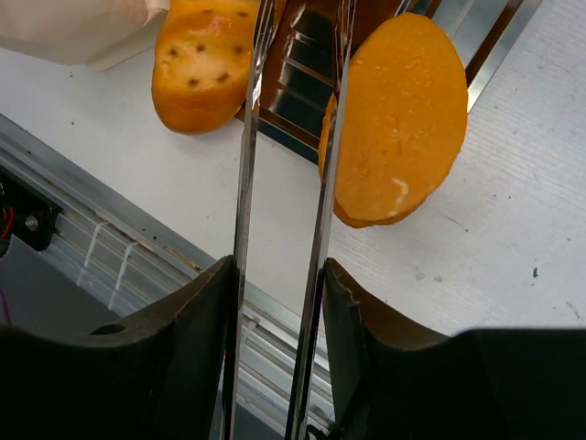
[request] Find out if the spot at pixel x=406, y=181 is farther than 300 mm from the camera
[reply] no
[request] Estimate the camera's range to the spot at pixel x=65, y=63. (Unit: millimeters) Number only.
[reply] 330
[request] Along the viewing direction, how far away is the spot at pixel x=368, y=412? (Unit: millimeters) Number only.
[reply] 67
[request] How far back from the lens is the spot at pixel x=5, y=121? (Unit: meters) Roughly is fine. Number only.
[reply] 0.45
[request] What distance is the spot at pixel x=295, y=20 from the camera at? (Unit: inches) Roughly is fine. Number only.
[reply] 12
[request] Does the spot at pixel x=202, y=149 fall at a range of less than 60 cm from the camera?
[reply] yes
